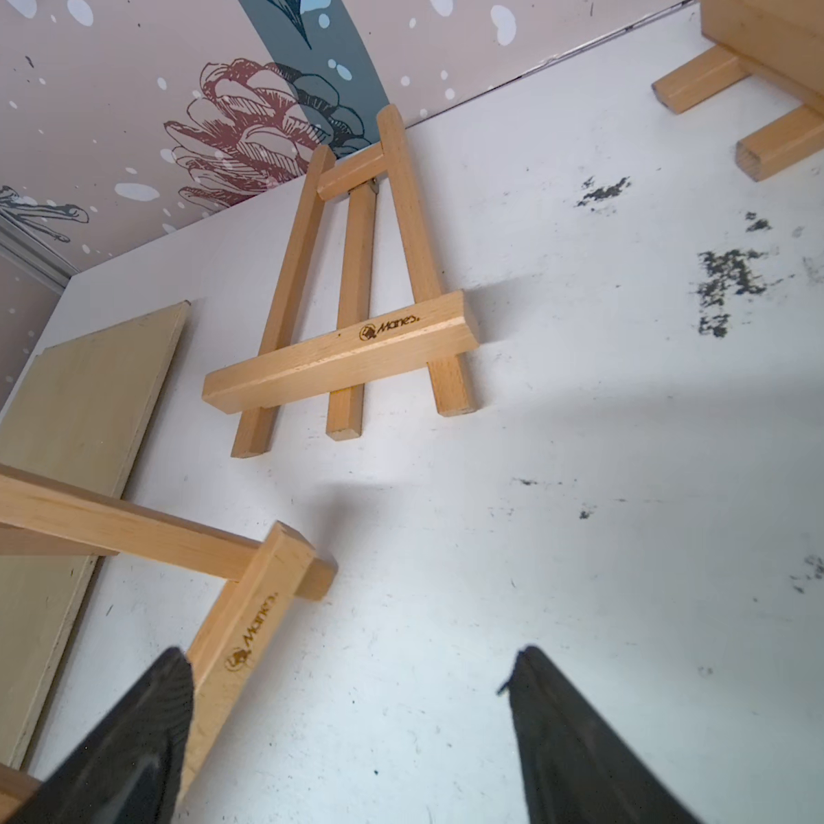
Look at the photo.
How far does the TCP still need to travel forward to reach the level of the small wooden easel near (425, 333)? About 0.173 m.
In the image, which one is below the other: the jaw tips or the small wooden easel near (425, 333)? The jaw tips.
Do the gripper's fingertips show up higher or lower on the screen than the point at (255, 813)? Higher.
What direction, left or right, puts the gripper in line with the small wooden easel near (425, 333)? Right.
